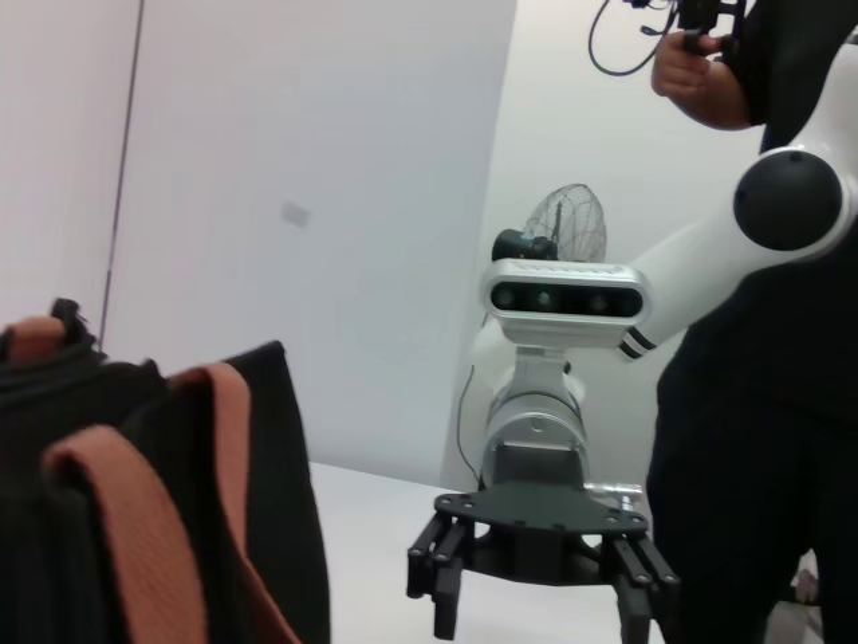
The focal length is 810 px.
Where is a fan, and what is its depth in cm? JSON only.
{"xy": [567, 218], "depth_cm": 254.2}
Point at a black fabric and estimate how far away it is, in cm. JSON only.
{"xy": [752, 482], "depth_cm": 93.7}
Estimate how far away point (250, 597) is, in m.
0.26
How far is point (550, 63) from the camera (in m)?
2.51
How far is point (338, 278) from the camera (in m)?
0.88
